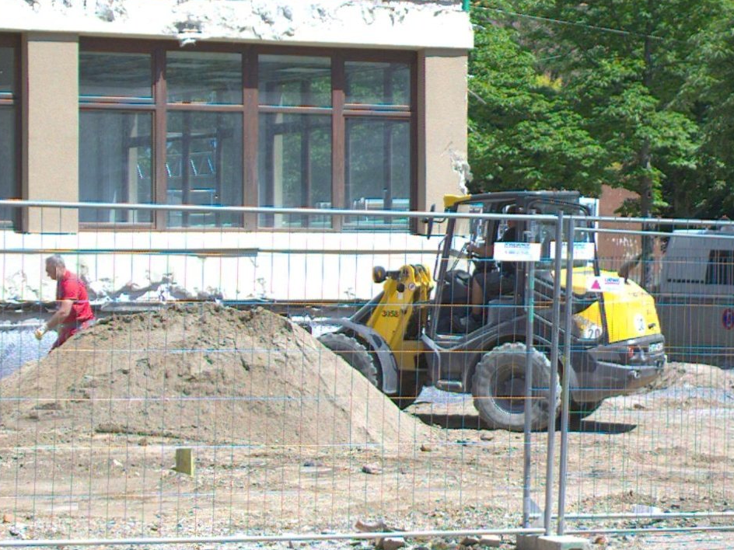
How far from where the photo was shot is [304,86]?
4267 centimetres

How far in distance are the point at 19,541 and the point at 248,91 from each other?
1149 inches

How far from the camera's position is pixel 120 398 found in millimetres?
25029

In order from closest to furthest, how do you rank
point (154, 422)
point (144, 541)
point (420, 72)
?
point (144, 541)
point (154, 422)
point (420, 72)

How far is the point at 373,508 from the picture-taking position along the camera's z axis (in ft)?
60.8

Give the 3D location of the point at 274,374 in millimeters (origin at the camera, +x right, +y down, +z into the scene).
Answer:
(-862, 922, 25009)

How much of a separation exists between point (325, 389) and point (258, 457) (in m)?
1.98

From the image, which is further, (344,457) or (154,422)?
(154,422)

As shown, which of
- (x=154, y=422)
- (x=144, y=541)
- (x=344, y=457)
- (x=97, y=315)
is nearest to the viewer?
(x=144, y=541)

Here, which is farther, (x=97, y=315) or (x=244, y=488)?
(x=97, y=315)

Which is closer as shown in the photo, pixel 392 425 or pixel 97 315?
pixel 392 425

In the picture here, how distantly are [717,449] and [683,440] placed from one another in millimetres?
1159

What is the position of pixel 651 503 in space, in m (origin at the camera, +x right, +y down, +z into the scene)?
(2.01, 1.60, 18.69)

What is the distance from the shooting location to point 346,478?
20702 mm

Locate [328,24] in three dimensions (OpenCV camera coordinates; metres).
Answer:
(-0.52, -3.37, 36.23)

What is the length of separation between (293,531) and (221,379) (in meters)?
8.57

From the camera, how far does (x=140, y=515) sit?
17963 millimetres

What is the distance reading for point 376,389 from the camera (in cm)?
2525

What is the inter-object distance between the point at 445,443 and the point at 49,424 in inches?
147

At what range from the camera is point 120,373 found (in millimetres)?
25232

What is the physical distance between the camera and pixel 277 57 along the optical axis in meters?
36.3

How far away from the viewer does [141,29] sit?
34943 mm

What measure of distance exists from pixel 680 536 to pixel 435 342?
37.5 ft
